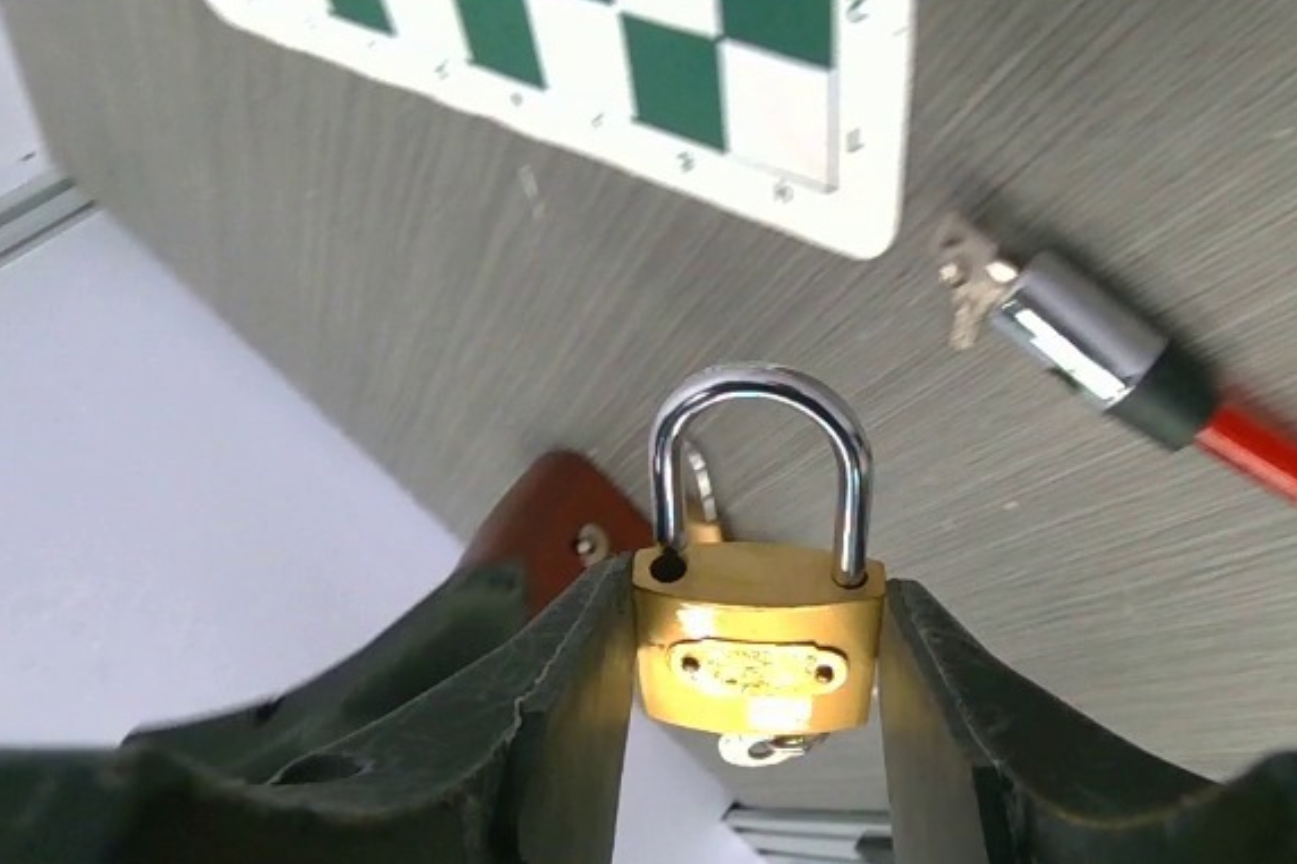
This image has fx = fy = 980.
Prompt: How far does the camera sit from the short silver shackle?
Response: 12.8 centimeters

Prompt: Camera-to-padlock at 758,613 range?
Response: 13.9 centimeters

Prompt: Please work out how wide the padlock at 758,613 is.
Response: 3.4 centimeters

